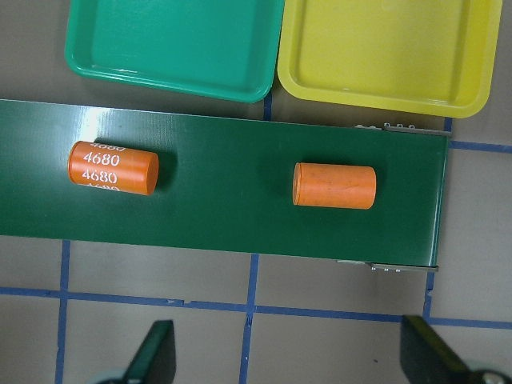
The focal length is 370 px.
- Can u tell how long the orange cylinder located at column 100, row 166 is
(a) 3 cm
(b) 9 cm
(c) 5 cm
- b
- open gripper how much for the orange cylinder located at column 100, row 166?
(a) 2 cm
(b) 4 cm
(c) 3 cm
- b
